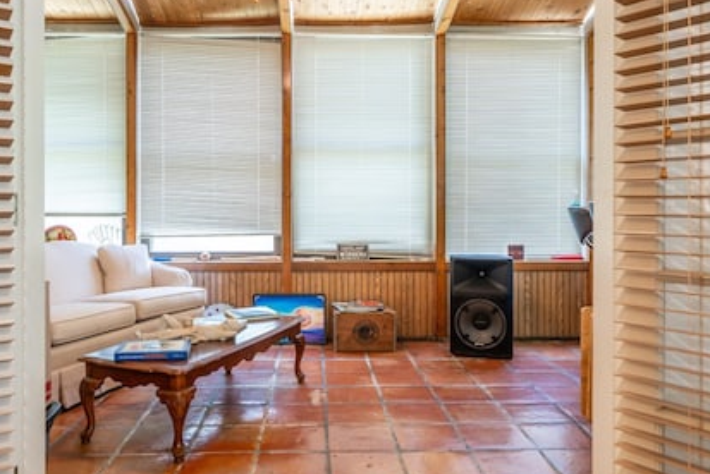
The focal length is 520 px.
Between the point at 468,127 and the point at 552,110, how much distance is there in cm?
87

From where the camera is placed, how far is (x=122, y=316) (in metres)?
3.53

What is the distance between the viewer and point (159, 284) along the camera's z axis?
176 inches

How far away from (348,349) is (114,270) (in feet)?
6.89

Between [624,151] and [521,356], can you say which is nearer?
[624,151]

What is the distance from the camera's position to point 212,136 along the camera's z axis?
500cm

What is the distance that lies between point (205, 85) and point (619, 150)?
4.31 m

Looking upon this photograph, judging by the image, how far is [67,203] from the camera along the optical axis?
491cm

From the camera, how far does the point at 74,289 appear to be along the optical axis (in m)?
4.00

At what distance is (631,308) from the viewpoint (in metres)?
1.54

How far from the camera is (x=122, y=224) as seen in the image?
496cm

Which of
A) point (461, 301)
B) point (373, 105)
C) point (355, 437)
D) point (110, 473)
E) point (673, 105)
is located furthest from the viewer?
point (373, 105)

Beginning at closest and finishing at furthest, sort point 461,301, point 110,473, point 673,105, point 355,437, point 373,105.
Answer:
1. point 673,105
2. point 110,473
3. point 355,437
4. point 461,301
5. point 373,105

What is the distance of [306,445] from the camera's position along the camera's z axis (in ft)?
8.67

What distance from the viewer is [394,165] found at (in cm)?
513

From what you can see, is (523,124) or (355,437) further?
(523,124)

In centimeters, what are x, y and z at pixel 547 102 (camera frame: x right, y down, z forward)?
(190, -135, 517)

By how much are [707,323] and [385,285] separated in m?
3.64

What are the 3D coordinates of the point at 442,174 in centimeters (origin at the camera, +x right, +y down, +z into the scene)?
(83, -62, 500)

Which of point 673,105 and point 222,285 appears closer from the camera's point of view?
point 673,105

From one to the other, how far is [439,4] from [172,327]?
369 cm

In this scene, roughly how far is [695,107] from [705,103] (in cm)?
3

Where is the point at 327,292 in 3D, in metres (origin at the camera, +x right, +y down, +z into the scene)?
(-0.28, 0.53, 5.01)
